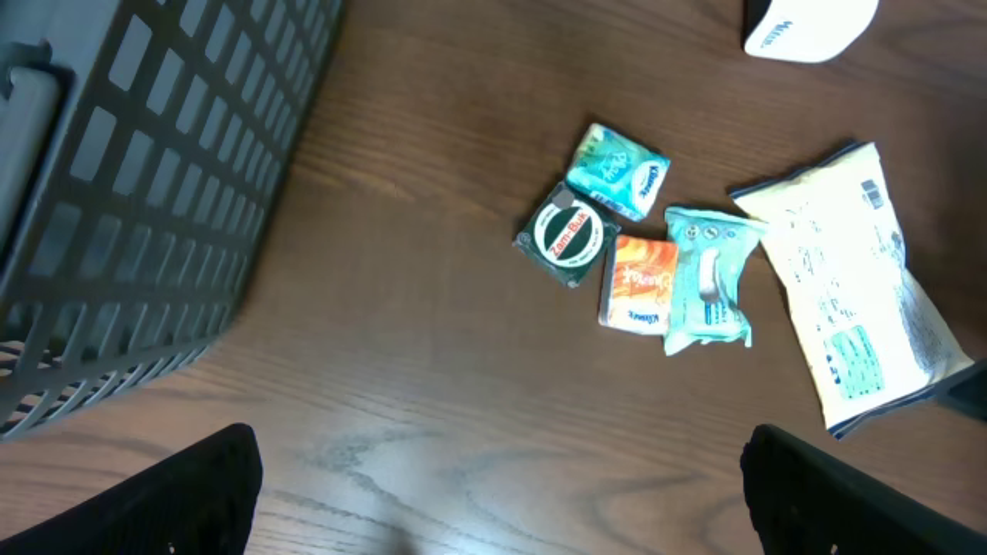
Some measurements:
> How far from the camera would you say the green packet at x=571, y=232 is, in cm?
about 40.3 cm
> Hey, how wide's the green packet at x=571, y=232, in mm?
about 63 mm
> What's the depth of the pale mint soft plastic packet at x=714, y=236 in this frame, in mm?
about 402 mm
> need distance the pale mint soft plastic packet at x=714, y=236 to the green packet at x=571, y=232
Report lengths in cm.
about 11.6 cm
